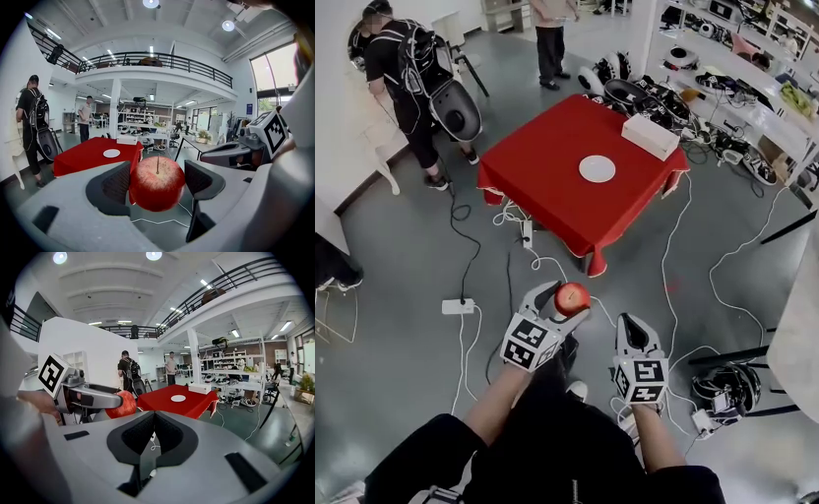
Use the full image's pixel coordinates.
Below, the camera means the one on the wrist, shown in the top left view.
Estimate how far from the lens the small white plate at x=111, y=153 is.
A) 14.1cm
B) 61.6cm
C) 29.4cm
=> B
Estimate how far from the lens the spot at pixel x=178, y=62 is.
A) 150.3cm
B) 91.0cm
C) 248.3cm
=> C
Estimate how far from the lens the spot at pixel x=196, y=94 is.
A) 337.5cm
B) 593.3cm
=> A
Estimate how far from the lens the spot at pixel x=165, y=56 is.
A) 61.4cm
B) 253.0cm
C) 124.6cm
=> B
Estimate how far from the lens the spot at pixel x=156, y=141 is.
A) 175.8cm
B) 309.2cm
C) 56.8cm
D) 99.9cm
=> B
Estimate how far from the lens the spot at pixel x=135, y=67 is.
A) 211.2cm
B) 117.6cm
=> A
